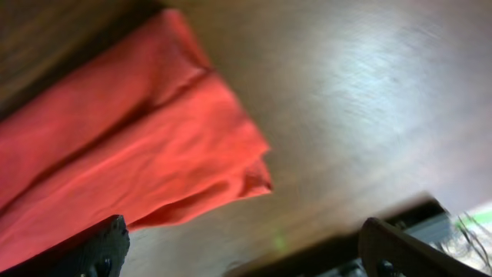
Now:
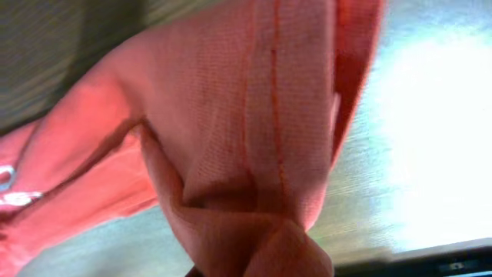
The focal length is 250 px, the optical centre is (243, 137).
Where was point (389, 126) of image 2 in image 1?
[320, 109]
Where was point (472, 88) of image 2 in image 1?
[384, 63]
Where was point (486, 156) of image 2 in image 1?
[406, 123]
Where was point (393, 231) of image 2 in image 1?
[344, 207]
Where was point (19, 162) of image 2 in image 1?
out of view
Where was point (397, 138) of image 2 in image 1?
[330, 119]
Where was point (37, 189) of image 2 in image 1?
out of view
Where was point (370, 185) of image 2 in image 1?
[314, 168]
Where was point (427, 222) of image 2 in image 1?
[371, 192]
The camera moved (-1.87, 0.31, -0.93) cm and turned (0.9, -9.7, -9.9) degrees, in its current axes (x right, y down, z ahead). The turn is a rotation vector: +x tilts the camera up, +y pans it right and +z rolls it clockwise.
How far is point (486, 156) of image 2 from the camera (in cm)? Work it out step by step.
Match in image 1: (406, 123)
Lens distortion: small
Corrected for the turn = (406, 123) rotated by (-0.9, 9.7, 9.9) degrees = (474, 161)
Parallax in x = 474 − 486 = -12 px
Pixels from centre = 474 − 243 = 231 px
Depth = (focal length × move right − pixels from centre × move ahead) ÷ parallax = (250 × (-1.87) − 231 × (-0.93)) ÷ (-12) = (-467.5 − (-214.83)) ÷ (-12) = -252.67 ÷ (-12) = 21.1 cm
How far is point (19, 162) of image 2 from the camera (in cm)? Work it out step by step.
Match in image 1: out of view, so can't triangulate
Depth ≈ 24.5 cm
